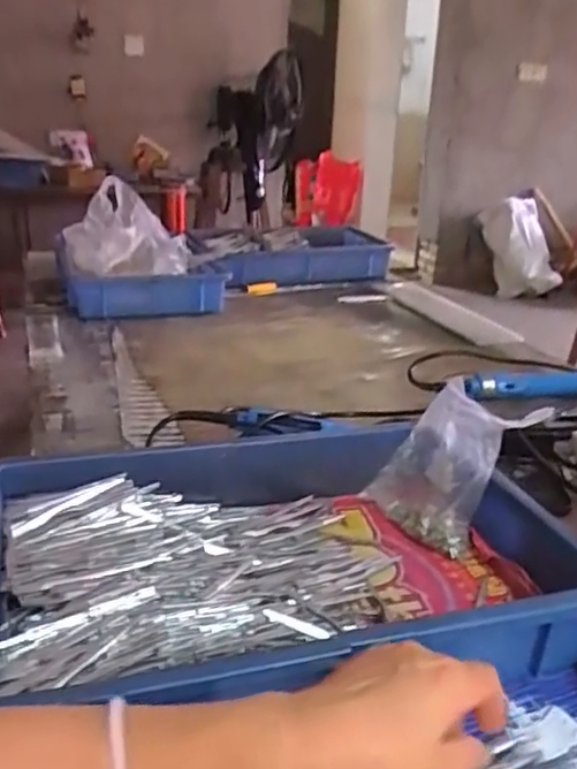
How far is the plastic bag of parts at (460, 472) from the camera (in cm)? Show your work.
Endpoints: (548, 407), (450, 557)
Real size ≈ 17.0 cm
Size in pixels = √((548 - 450)² + (557 - 407)²) = 179 px
Focal length ≈ 700 px
Depth = focal length · real size / size in pixels = 700 · 17.0 / 179 = 66.5 cm
